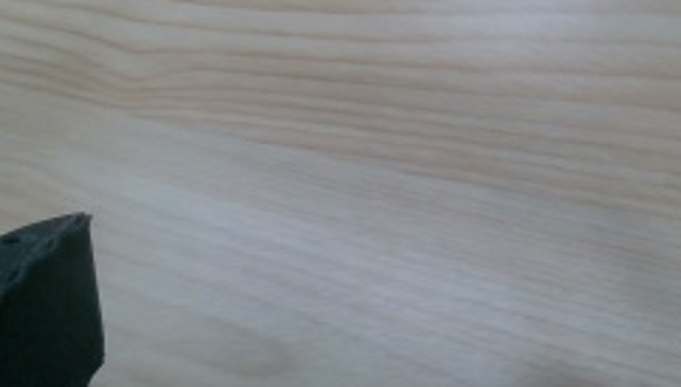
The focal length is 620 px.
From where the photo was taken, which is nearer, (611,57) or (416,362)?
(416,362)

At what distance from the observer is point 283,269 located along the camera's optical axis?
12.9cm

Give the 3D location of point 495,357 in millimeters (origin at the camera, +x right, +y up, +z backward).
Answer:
(30, -32, -120)

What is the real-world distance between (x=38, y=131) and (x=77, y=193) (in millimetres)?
21

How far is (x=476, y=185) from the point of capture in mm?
138

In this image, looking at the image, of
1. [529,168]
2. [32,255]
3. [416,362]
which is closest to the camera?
[32,255]

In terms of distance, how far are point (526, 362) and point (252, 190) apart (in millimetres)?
68

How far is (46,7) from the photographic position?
167 mm

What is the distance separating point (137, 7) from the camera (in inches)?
6.54

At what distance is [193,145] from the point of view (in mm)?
144

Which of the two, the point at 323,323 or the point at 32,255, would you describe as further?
the point at 323,323

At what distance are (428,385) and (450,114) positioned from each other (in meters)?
0.064

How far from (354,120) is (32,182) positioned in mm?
75

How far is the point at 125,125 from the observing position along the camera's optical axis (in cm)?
14.7

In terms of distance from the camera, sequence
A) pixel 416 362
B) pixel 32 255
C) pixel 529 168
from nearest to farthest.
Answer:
pixel 32 255, pixel 416 362, pixel 529 168

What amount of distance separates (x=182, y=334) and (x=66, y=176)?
0.048 metres

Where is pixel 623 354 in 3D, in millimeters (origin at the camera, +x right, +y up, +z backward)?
(55, -32, -119)

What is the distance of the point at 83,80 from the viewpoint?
15.4cm

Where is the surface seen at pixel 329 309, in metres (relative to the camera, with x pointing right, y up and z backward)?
(-0.002, -0.023, -0.125)

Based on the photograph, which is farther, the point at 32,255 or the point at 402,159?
the point at 402,159

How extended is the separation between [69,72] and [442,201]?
0.324ft

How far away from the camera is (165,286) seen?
0.127m

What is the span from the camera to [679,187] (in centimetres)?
13.7
